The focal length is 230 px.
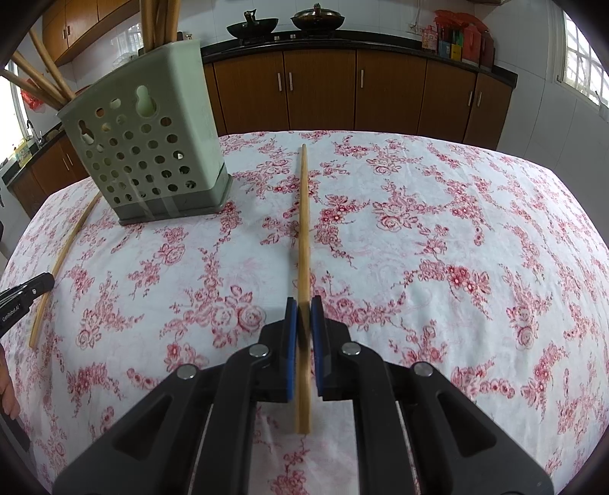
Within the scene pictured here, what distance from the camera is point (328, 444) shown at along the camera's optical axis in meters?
0.080

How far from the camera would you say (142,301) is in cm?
13.2

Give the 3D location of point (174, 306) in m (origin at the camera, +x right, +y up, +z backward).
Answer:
(-0.083, -0.037, -0.130)

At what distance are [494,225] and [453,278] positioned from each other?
0.308ft

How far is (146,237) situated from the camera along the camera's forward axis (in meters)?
0.172

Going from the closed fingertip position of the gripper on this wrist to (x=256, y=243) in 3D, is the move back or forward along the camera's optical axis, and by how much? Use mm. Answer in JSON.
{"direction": "forward", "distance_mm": 32}

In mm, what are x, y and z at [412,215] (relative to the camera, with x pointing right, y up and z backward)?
(88, 27, -174)

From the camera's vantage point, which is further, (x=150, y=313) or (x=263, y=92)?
(x=263, y=92)

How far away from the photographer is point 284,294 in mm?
135

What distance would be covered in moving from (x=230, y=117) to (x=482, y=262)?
1.353m

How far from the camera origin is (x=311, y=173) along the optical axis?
21.5cm

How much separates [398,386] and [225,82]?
1358mm

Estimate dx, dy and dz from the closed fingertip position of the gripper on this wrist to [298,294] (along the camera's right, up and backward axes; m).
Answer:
(-0.004, 0.010, -0.003)

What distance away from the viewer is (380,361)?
0.231 ft

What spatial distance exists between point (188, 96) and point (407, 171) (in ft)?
0.688

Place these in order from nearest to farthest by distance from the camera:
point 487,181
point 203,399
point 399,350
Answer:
1. point 203,399
2. point 399,350
3. point 487,181

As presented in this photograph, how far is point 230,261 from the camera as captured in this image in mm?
152

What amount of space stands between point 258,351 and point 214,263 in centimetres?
9.1

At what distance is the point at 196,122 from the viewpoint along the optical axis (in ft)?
0.438

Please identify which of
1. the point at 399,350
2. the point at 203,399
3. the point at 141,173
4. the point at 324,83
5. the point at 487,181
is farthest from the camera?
the point at 324,83

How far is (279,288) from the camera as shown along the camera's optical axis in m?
0.138

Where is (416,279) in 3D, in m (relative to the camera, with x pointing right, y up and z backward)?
(0.071, -0.020, -0.135)

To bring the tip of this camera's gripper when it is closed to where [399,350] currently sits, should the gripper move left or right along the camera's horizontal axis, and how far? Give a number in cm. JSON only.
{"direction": "right", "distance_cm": 5.0}

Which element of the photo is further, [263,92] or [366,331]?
[263,92]

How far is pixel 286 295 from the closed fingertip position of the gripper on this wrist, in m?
0.015

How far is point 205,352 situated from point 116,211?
0.579ft

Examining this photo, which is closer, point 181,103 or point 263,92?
point 181,103
